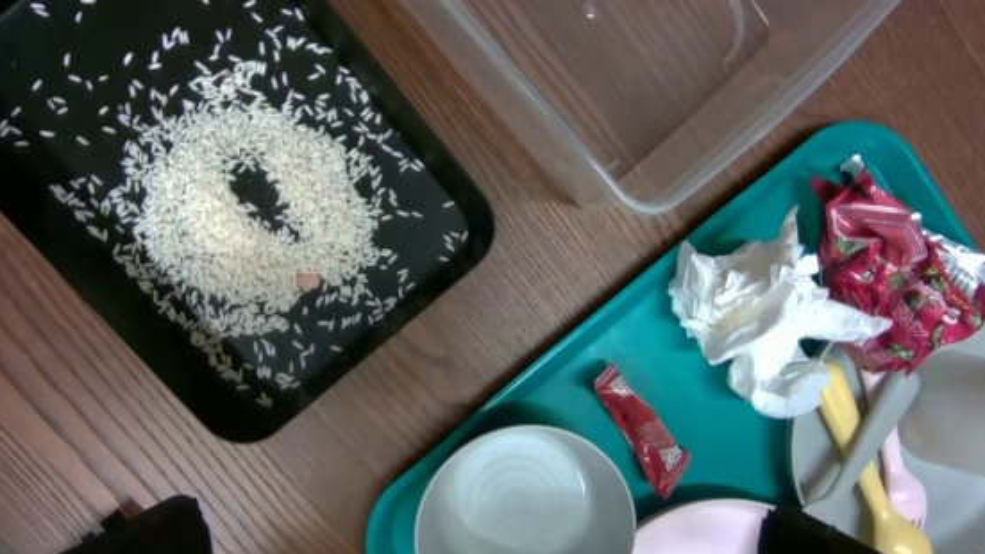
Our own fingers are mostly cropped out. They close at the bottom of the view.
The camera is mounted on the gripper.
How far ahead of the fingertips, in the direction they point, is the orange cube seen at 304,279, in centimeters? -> 23.5 cm
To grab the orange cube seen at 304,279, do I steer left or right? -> left
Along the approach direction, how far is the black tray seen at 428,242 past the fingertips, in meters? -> 0.252 m
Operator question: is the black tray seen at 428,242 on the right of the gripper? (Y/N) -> N
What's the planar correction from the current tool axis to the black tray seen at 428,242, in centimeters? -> left: 3.2 cm, down: 3.4 cm
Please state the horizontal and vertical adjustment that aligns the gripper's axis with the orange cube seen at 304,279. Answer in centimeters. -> left: 10.1 cm, down: 5.0 cm
